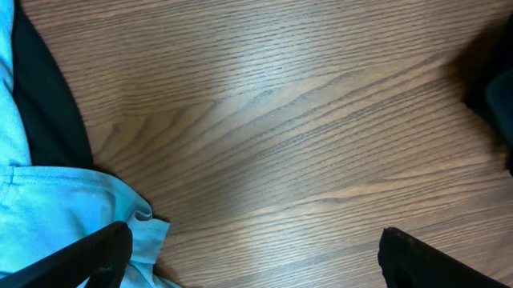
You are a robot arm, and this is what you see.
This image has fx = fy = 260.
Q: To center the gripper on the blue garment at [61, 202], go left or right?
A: Pretty sure it's left.
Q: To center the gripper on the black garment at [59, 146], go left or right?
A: Pretty sure it's left.
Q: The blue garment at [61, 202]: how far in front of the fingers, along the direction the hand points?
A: Close to 103mm.
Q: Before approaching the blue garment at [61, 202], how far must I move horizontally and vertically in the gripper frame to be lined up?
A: The sideways and vertical offset from the gripper's axis to the blue garment at [61, 202] is 166mm to the left and 68mm down.
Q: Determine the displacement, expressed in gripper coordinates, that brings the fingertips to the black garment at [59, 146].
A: Go 170mm to the left, 27mm down and 127mm forward.
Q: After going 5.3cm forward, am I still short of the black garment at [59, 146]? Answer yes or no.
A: yes
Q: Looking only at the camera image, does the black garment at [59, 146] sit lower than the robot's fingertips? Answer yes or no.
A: No.
